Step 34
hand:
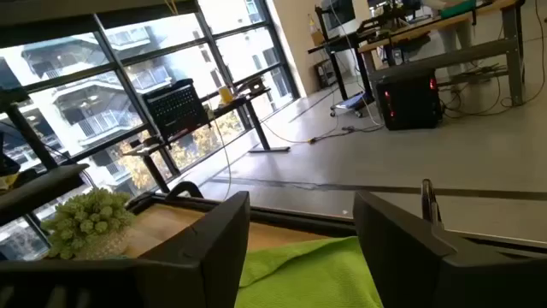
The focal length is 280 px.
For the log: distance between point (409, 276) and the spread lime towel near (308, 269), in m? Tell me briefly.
Close to 0.27 metres.
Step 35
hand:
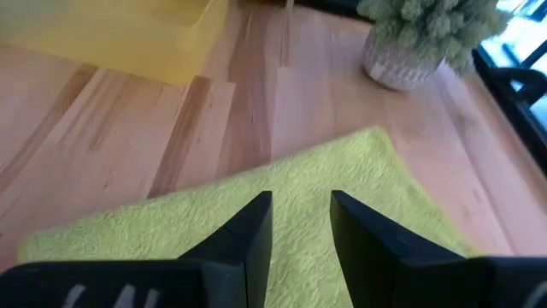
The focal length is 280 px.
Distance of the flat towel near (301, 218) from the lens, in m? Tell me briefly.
Estimated at 0.22 metres.
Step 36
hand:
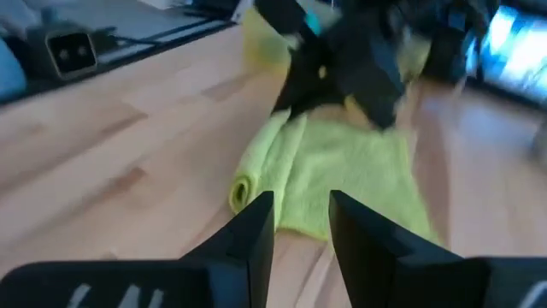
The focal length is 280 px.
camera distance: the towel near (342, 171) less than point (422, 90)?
yes
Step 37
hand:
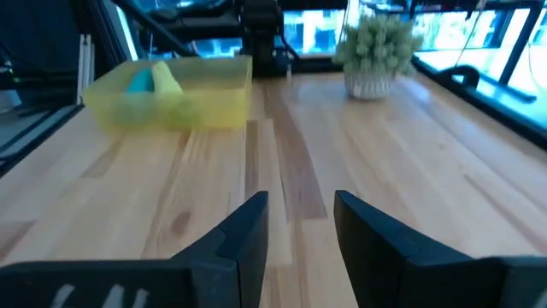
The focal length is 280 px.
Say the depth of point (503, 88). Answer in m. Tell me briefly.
I'd estimate 0.53 metres.
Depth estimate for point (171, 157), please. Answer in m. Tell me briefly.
Point (171, 157) sits about 0.38 metres away.
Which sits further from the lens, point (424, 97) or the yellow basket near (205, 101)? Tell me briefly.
My answer is point (424, 97).
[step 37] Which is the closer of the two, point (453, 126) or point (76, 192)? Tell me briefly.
Point (76, 192) is closer to the camera.
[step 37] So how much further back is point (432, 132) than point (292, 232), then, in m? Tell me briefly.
Something like 0.15 metres.
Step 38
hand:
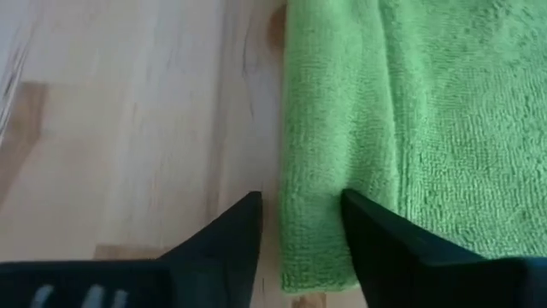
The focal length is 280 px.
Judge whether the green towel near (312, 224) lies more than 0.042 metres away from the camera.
yes
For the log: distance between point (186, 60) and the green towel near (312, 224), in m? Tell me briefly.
Best guess: 0.08 metres.
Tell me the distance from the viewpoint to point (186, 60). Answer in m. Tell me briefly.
Roughly 0.11 metres from the viewpoint.
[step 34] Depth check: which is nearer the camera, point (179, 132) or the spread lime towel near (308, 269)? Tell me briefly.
That's the spread lime towel near (308, 269).
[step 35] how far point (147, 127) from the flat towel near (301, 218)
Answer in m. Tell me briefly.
Roughly 0.15 metres.
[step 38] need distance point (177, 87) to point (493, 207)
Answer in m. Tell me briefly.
They're about 0.13 metres apart.
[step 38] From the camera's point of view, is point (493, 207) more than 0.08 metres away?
yes
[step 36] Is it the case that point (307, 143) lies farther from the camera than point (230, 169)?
yes
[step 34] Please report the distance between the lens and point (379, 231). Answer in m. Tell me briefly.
Point (379, 231) sits about 0.08 metres away.
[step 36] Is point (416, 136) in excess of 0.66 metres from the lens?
no
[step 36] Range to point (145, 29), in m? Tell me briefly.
Approximately 0.43 metres.
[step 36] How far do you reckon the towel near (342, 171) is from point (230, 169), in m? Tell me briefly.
I'd say 0.11 metres.
